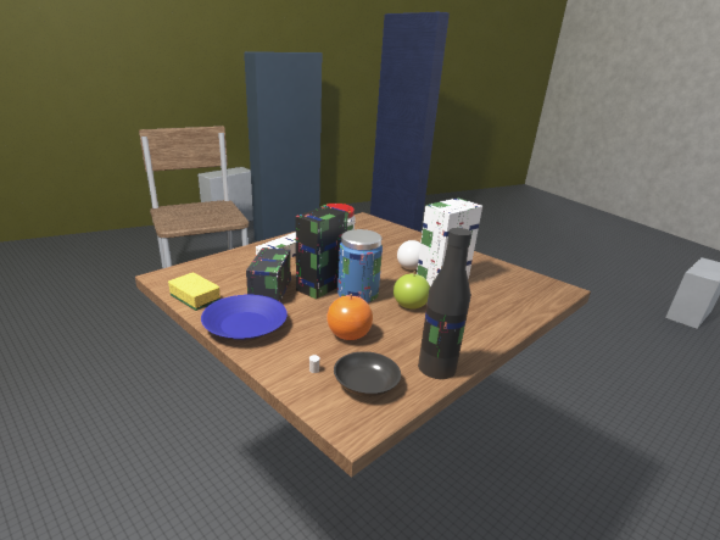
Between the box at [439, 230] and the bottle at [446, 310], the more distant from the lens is the box.
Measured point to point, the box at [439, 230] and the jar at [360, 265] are 7.2 inches apart.
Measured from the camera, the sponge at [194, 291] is 34.1 inches away.
